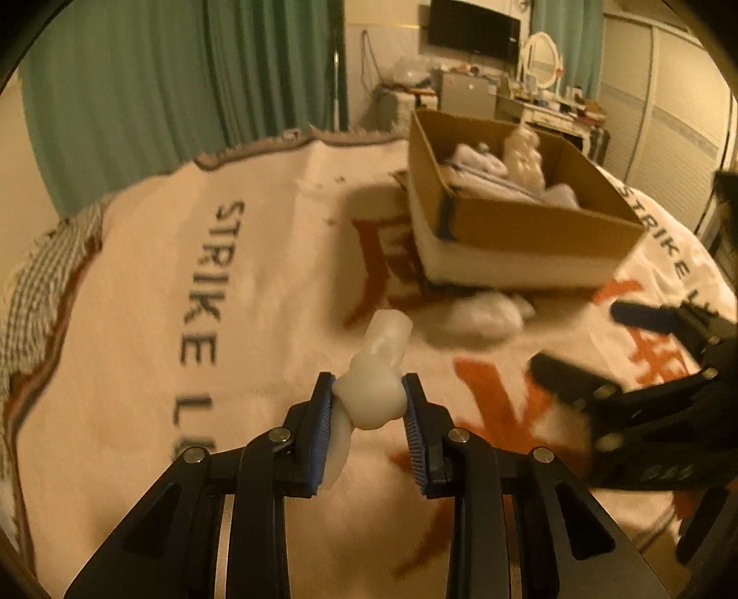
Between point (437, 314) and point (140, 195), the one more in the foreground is point (437, 314).
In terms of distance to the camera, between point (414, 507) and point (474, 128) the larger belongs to point (474, 128).
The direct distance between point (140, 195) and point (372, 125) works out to 1843mm.
